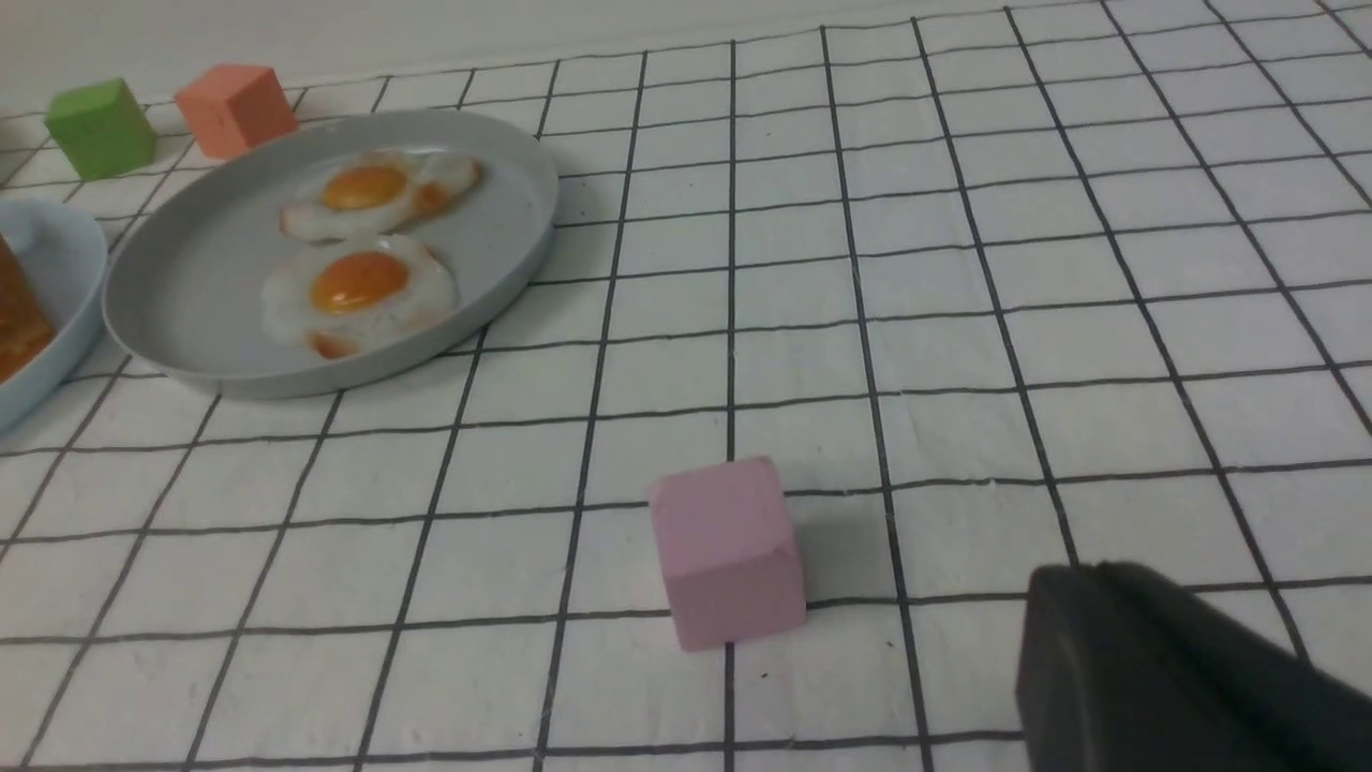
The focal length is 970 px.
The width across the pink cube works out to three centimetres.
